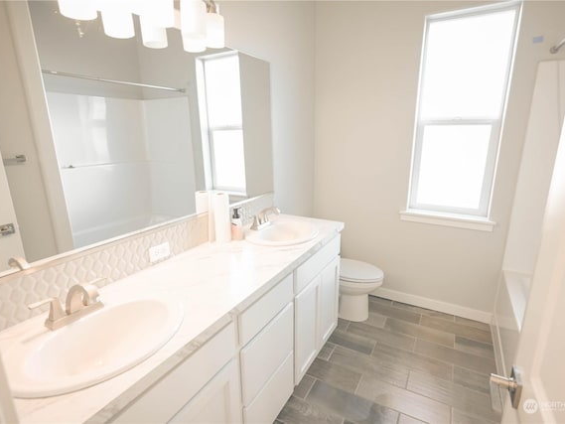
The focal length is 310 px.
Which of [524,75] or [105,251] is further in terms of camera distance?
[524,75]

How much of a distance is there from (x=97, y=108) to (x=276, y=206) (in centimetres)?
145

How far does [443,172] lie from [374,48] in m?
1.15

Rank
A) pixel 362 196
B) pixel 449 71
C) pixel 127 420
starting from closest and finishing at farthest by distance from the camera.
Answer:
pixel 127 420, pixel 449 71, pixel 362 196

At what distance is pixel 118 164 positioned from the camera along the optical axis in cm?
133

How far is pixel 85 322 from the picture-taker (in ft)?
3.33

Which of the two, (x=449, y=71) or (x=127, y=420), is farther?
(x=449, y=71)

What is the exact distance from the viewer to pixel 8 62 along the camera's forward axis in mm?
967

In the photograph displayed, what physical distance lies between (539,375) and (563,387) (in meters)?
0.12

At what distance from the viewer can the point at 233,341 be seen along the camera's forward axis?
1161 mm

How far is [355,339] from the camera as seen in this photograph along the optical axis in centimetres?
232

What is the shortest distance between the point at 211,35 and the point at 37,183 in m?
1.00

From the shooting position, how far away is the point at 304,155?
276 centimetres

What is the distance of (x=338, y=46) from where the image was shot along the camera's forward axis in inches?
103

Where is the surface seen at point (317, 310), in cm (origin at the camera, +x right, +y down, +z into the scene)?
(22, 62, 194)

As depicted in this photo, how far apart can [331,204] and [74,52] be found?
7.44 feet

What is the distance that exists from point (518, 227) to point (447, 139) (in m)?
0.83

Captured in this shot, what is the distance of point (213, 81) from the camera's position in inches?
71.3

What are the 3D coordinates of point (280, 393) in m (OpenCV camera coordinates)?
(-0.01, 0.96, 1.61)

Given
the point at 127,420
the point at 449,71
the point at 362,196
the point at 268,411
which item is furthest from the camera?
the point at 362,196

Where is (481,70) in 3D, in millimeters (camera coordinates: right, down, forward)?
(1434, -1027, 2233)

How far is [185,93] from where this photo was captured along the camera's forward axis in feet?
5.39

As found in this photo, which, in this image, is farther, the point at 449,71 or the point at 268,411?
the point at 449,71
